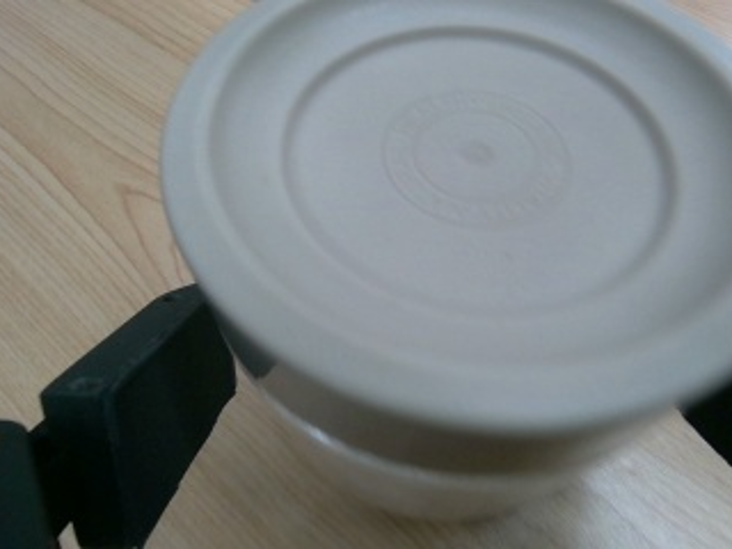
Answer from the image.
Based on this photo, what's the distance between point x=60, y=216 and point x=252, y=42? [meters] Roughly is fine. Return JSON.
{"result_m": 0.11}
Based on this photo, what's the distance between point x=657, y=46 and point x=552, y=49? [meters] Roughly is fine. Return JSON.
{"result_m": 0.02}
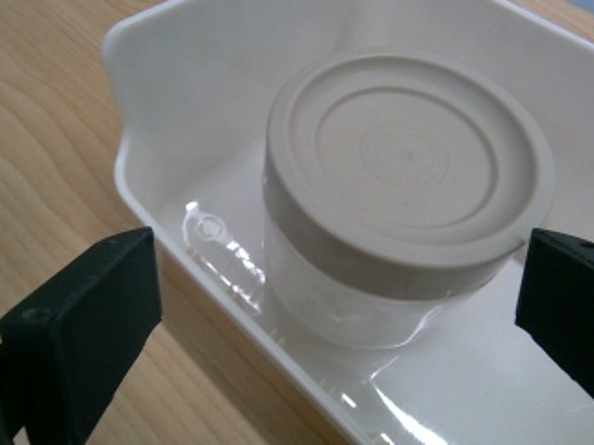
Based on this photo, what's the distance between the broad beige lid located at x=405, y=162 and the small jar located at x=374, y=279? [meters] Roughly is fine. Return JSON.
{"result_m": 0.04}
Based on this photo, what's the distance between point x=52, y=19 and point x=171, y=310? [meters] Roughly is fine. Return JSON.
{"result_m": 0.23}
